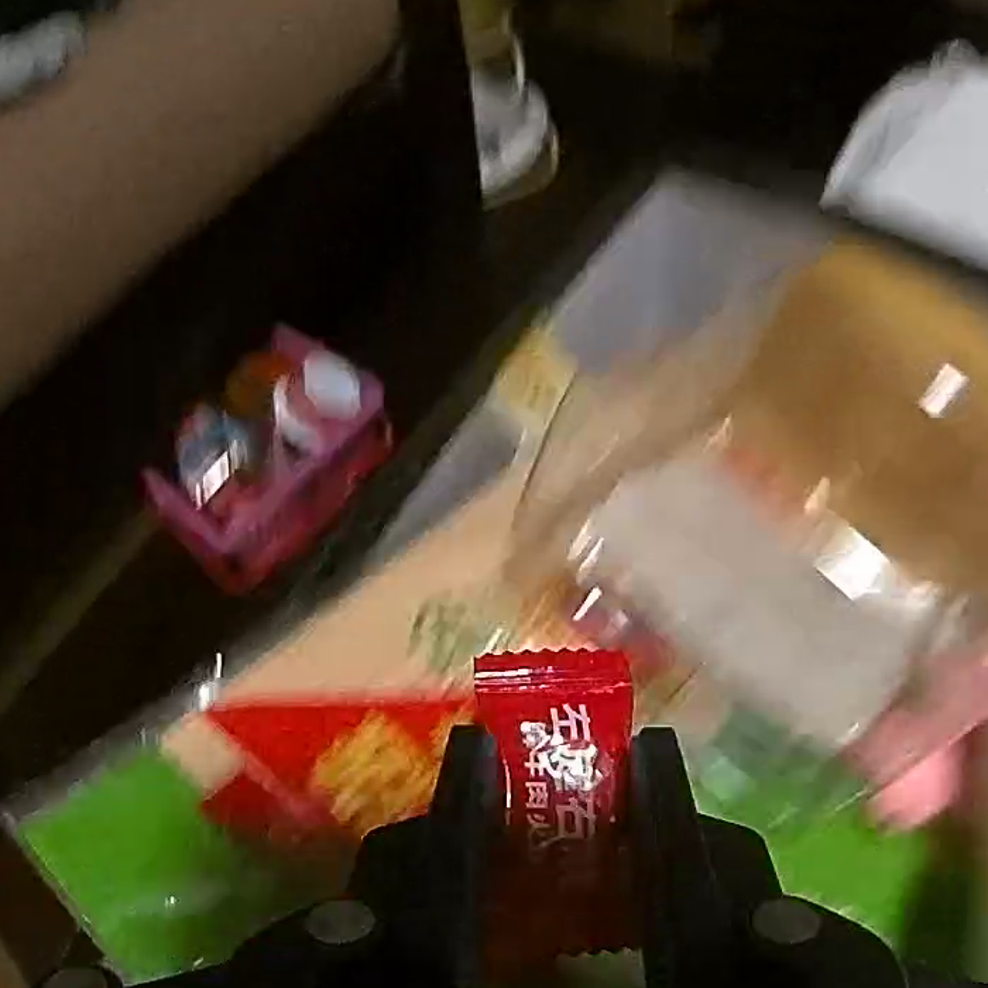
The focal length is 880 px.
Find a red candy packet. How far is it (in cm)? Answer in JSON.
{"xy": [559, 786], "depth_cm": 11.4}
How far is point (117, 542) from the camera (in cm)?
73.7
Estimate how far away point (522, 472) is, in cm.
21.1
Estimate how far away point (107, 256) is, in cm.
52.6
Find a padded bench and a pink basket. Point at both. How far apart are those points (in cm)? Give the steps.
Padded bench: pixel (2, 250), depth ≈ 46.2 cm
Pink basket: pixel (277, 489), depth ≈ 72.5 cm
Gap in the image plane ≈ 18.7 cm
Depth gap = 72.5 − 46.2 = 26.3 cm
Distance = √(gap in the image plane² + depth gap²) = √(18.7² + 26.3²) = 32.3 cm
